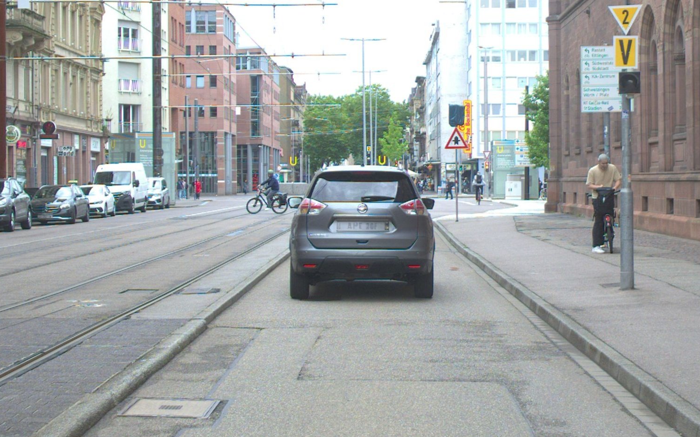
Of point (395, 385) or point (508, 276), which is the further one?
point (508, 276)

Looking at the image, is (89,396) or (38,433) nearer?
(38,433)

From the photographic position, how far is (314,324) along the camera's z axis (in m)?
16.8

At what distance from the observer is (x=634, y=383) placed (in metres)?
11.9

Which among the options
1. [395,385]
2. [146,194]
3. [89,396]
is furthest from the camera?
[146,194]

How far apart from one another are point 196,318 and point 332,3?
39020mm

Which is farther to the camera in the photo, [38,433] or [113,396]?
[113,396]

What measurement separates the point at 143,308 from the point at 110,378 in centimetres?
655

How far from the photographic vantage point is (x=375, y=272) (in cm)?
1902

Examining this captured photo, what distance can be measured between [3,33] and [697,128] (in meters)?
38.8

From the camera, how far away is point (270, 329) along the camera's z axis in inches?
643

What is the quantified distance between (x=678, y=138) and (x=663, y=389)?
2767 cm

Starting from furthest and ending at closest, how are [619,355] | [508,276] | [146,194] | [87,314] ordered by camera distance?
[146,194], [508,276], [87,314], [619,355]

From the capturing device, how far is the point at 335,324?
659 inches

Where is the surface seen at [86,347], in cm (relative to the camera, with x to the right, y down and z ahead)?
(-225, 109, 1373)

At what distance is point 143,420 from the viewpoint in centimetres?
1009

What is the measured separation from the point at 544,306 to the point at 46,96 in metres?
60.8

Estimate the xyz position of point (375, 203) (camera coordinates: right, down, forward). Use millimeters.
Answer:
(309, -182, 19136)

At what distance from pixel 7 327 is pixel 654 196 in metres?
27.5

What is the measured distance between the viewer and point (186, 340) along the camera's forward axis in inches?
567

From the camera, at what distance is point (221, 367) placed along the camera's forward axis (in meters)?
13.0

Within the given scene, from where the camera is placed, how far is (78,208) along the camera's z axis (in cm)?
5883

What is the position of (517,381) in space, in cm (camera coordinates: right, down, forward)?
(127, 122, 1207)
